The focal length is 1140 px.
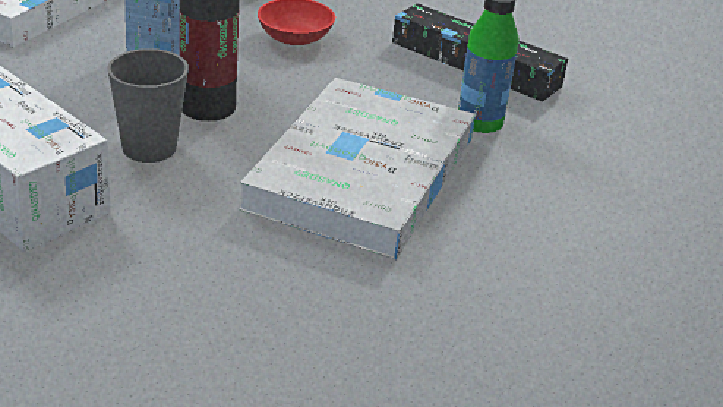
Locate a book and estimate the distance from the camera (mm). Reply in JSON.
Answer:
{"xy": [359, 166], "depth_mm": 1074}

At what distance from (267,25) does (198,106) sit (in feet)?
0.60

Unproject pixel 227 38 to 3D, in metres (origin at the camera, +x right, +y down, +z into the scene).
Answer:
(-0.134, -0.165, 1.132)

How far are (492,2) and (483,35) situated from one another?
3.5cm

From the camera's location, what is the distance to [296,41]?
1308mm

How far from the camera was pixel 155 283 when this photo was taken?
37.67 inches

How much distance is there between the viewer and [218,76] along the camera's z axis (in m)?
1.15

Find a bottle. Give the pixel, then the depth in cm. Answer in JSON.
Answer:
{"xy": [491, 63], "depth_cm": 115.7}

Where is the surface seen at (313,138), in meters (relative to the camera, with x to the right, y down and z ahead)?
(-0.046, -0.063, 1.108)

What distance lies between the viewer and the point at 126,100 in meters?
1.06

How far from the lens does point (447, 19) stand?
52.57 inches

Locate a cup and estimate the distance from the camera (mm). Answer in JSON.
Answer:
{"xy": [148, 106], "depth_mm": 1058}

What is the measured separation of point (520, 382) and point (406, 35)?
1.820 feet

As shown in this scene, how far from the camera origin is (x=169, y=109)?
1071 mm

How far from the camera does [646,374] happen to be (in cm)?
92.4

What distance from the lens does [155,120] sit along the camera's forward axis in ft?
3.52

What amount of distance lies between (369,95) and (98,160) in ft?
1.04
